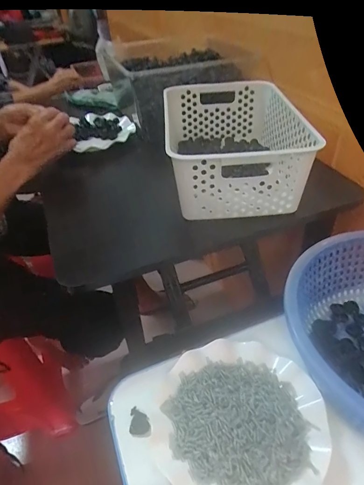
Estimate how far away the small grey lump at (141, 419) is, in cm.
38.7
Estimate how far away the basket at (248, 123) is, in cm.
58.6
